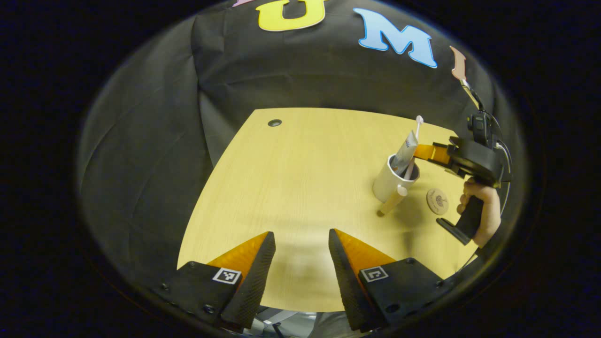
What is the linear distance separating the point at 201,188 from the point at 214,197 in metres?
0.56

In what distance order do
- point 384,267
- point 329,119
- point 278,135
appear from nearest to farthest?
point 384,267
point 278,135
point 329,119

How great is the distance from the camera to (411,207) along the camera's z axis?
11.49 inches

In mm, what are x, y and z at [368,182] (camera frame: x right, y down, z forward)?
(176, 36, 354)

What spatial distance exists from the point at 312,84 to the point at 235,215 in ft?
2.02

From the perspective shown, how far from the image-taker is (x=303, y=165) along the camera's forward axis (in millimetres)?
403

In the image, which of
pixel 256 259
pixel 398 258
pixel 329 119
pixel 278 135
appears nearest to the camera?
pixel 256 259

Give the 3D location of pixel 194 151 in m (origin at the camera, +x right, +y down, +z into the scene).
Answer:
(-0.575, -0.115, 0.651)

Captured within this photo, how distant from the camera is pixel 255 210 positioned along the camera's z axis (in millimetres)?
318

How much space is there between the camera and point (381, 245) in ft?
0.80

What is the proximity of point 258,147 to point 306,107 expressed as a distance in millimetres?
348

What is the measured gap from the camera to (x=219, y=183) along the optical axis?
37.1cm

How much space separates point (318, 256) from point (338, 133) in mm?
431

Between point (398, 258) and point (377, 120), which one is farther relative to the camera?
point (377, 120)

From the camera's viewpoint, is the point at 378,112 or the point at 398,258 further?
the point at 378,112

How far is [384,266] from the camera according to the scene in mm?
66

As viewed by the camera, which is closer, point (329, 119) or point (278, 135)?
point (278, 135)

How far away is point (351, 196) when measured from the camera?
33.1 centimetres

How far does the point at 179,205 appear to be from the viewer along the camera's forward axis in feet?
1.87

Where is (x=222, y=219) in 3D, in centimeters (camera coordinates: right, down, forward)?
(-18.3, 13.1, 30.0)

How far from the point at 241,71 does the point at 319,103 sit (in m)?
0.41

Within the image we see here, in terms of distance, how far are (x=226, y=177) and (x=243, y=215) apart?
0.14 metres

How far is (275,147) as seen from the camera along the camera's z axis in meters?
0.46
